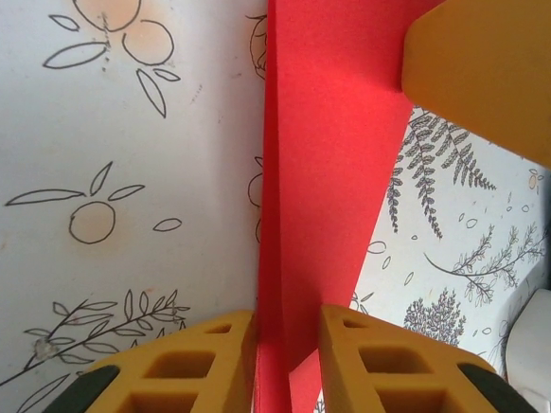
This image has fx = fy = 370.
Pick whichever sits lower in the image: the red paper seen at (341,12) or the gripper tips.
The gripper tips are lower in the image.
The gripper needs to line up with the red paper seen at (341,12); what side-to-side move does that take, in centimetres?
Should be 1.3 centimetres to the right.
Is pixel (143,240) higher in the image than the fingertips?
Yes.
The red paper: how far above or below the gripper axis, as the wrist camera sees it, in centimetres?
A correction of 7.1 centimetres up.
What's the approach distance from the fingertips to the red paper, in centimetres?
2.9 centimetres in the pointing direction.
